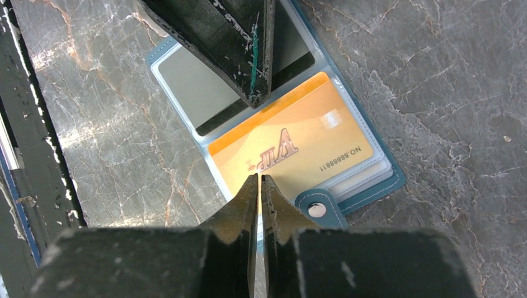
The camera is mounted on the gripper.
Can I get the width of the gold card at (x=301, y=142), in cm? approximately 5.2 cm
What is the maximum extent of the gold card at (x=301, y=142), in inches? approximately 3.3 in
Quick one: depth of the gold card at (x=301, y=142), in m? approximately 0.152 m
